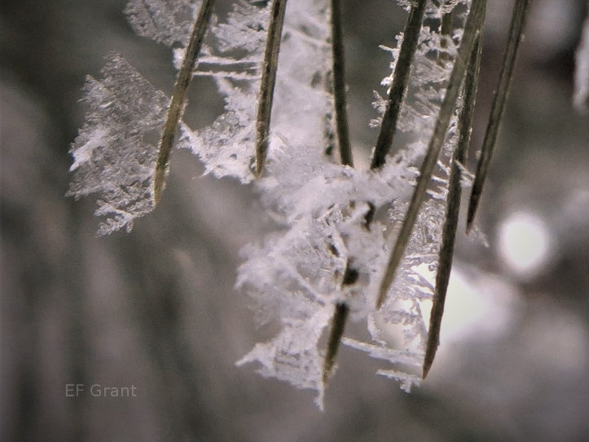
camera range to the pine needle @ (445,114) (m) = 0.042
the ice crystal @ (117,143) camera range (m) = 0.047
estimated depth of the spot at (329,203) (m) = 0.048
depth to the spot at (301,201) (m) = 0.049
